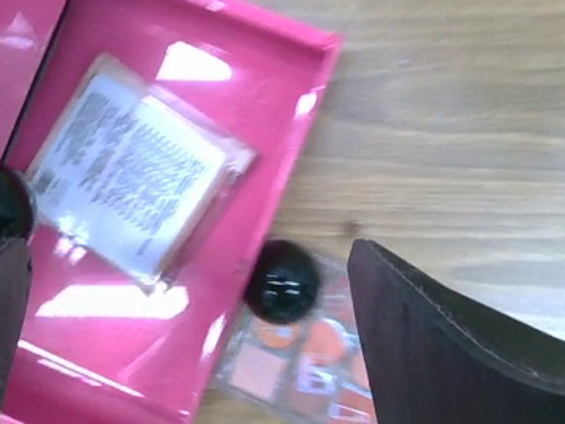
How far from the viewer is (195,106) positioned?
23.6 cm

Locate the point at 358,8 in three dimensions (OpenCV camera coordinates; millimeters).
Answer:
(29, -80, 243)

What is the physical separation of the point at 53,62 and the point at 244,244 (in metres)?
0.105

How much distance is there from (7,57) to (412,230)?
161 mm

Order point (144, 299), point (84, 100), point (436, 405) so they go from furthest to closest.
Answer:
point (144, 299) → point (84, 100) → point (436, 405)

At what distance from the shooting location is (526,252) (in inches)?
9.79

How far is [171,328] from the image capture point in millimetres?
247

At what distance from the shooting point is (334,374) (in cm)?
24.9

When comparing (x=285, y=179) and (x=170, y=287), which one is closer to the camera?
(x=285, y=179)

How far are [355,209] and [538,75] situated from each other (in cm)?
8.5

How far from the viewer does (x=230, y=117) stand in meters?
0.237

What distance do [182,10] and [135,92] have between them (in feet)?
0.114

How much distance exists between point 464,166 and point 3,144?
0.552 feet

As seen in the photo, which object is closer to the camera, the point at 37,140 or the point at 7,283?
the point at 7,283

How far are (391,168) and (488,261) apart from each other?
0.169ft

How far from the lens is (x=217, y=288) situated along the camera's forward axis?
0.805ft

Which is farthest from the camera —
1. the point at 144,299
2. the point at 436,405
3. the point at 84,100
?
the point at 144,299

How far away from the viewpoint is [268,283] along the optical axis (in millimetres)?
216

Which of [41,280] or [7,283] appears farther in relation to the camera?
[41,280]

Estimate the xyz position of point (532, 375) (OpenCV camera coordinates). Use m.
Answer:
(0.028, 0.019, 0.075)

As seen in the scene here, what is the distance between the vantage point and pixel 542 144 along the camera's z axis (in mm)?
245

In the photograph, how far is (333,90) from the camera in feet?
0.809

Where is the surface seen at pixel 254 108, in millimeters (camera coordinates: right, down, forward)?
(-11, -40, 237)
